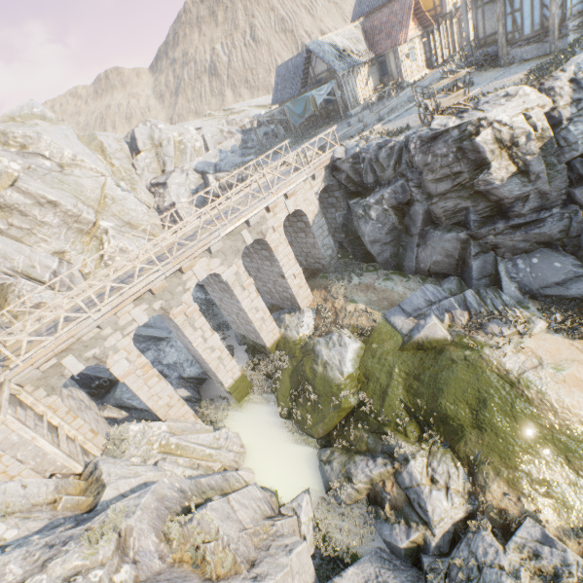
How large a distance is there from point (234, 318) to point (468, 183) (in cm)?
1362

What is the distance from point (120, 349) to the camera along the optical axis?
12.4 meters

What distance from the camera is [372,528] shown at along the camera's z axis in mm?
10359

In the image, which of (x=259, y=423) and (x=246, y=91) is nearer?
(x=259, y=423)

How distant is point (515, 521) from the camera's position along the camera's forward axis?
29.5 feet

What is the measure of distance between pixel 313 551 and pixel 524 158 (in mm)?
15992

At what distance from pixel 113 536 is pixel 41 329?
10.0 m

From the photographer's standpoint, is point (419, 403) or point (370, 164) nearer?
point (419, 403)

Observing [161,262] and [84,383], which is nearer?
[161,262]

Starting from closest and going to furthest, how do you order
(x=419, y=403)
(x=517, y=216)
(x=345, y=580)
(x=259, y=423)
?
1. (x=345, y=580)
2. (x=419, y=403)
3. (x=517, y=216)
4. (x=259, y=423)

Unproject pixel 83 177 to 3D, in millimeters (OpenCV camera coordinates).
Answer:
(-17537, -9586, 25781)

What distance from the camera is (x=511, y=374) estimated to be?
37.2ft

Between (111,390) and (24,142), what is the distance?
23689 millimetres

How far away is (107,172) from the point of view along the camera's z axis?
27595 mm

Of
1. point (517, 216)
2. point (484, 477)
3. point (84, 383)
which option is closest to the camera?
point (484, 477)

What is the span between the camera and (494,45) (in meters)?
20.3

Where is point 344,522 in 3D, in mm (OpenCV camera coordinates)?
(1795, 7903, 10893)

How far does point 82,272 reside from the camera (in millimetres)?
23136

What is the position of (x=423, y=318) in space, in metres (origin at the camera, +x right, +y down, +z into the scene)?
(6.10, 1.25, 14.48)

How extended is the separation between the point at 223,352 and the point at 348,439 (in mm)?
7006

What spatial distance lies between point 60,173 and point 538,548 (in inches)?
1327

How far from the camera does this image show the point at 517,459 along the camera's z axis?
9825 millimetres

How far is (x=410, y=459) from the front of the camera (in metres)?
10.6
